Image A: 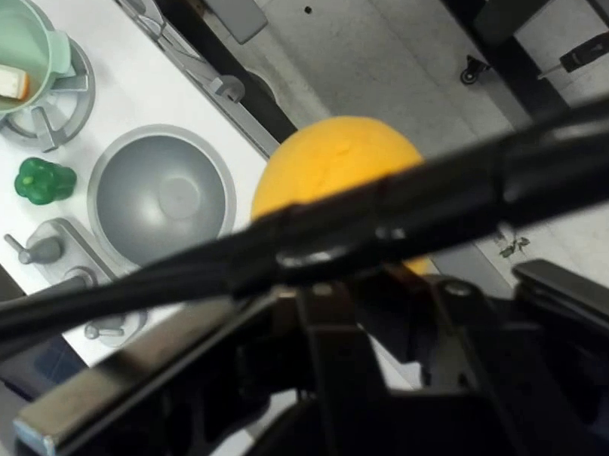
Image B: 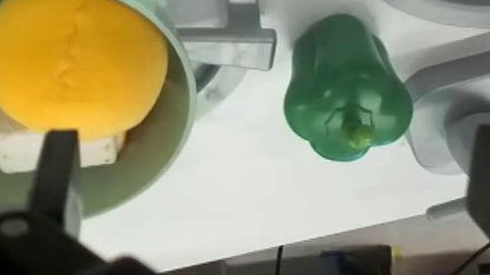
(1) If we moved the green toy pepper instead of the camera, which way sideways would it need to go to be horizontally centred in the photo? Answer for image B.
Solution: Left
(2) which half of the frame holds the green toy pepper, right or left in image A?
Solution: Left
